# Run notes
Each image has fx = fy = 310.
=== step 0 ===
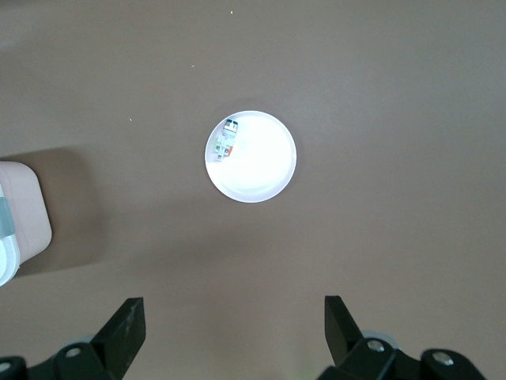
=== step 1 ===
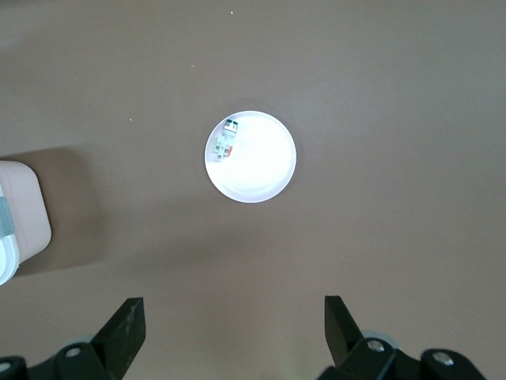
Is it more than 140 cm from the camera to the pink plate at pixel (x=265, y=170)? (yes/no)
no
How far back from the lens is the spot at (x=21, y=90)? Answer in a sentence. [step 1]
The camera is separated from the spot at (x=21, y=90) by 61.9 cm.
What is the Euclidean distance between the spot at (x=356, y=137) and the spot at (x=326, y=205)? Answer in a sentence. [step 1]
The spot at (x=356, y=137) and the spot at (x=326, y=205) are 15.2 cm apart.
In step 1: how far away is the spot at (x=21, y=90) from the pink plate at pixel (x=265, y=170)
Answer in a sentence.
As the crow flies, the pink plate at pixel (x=265, y=170) to the spot at (x=21, y=90) is 52.6 cm.
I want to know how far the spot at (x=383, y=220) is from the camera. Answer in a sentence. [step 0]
The spot at (x=383, y=220) appears at a camera distance of 65.0 cm.
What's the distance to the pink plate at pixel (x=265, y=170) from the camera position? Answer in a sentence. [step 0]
The pink plate at pixel (x=265, y=170) is at a depth of 63.3 cm.
